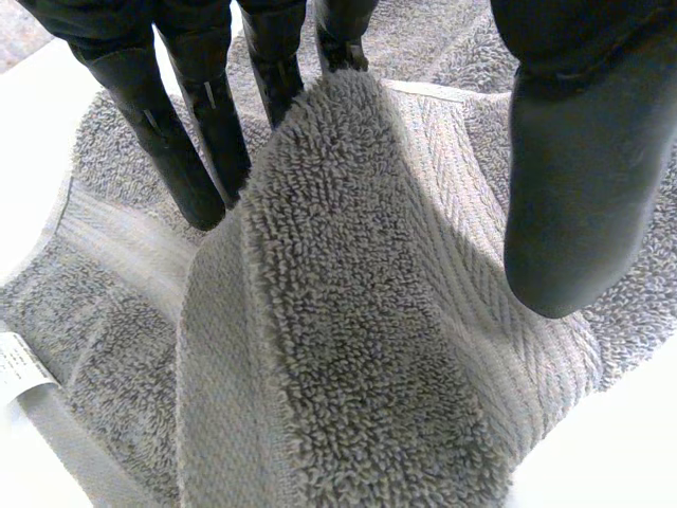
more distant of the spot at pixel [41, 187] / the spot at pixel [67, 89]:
the spot at pixel [67, 89]
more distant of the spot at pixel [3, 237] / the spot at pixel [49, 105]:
the spot at pixel [49, 105]
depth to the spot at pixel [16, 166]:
38 centimetres
